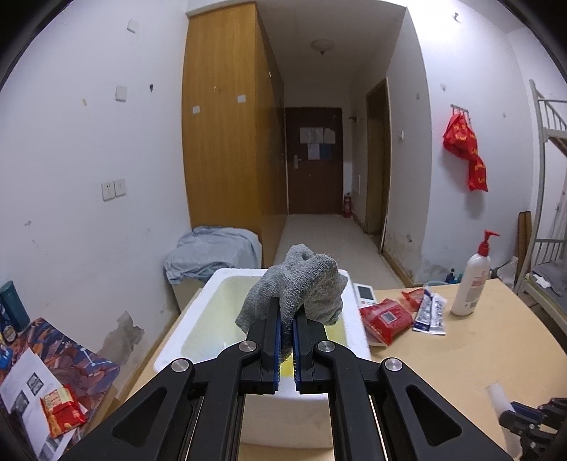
Question: I want to know how far the grey knitted cloth at (305, 284) is from the camera.
Answer: Close to 0.3 ft.

Question: Could you check which is nearer to the camera, the surface at (282, 95) or the open white foam box at (191, 319)?
Answer: The open white foam box at (191, 319) is nearer the lens.

Question: Depth estimate for the surface at (111, 220), please.
Answer: It's about 2.7 ft away.

Question: what is distance of the surface at (192, 175) to the camera
Answer: It's roughly 5.0 ft from the lens.

Question: Kindly provide the distance between the open white foam box at (191, 319) and the surface at (111, 220).
Answer: About 3.3 ft.

Question: Which one is deeper in the image, the surface at (375, 270) or the surface at (301, 179)?
Answer: I'd go with the surface at (301, 179).

Question: Along the viewing direction, how far away is the surface at (383, 216)?
Answer: That's 8.2 ft.

